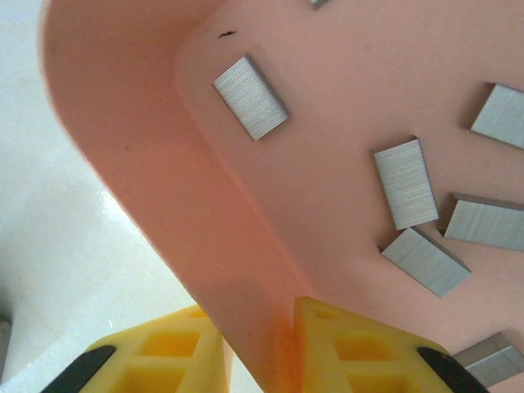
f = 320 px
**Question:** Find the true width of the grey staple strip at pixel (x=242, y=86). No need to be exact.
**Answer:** approx. 13 millimetres

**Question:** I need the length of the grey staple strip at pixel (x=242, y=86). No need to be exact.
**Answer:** approx. 20 millimetres

